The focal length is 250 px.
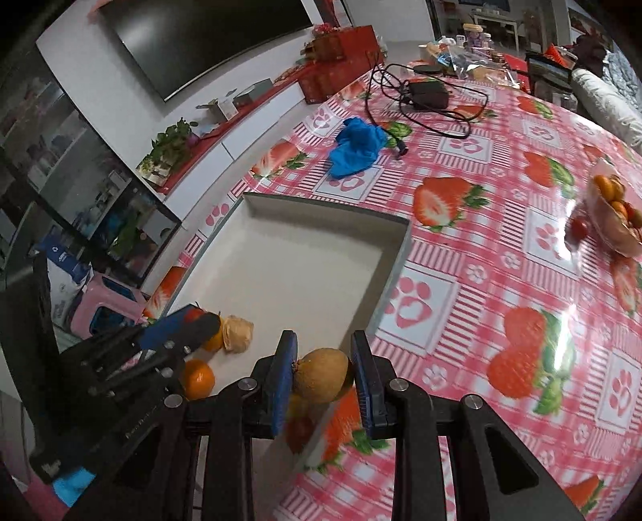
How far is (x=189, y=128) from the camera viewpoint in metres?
1.255

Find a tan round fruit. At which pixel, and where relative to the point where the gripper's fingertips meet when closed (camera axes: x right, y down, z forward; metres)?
(321, 375), offset (-0.002, 0.006, -0.031)

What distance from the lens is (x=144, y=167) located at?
1136 millimetres

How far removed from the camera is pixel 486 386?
0.139m

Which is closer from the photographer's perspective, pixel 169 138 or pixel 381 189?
pixel 381 189

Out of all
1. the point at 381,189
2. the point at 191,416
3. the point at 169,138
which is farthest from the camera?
the point at 169,138

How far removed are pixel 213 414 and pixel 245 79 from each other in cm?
228.7

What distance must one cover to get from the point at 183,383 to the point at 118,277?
1.400 metres

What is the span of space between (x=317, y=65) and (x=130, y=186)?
1.866 metres

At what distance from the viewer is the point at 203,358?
0.225 metres

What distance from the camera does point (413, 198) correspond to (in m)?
0.245

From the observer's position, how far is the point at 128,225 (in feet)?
3.546

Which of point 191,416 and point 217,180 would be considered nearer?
point 191,416

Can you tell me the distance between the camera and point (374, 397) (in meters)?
0.074

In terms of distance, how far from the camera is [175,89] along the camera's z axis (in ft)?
3.408

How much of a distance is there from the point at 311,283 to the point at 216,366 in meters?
0.126

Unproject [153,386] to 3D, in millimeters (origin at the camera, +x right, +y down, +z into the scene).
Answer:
(-87, 57, 95)

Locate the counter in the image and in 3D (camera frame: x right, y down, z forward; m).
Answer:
(482, 248), at (0.144, -0.023, 0.191)

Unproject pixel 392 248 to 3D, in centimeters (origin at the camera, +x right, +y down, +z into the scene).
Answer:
(6.2, -2.3, 21.9)
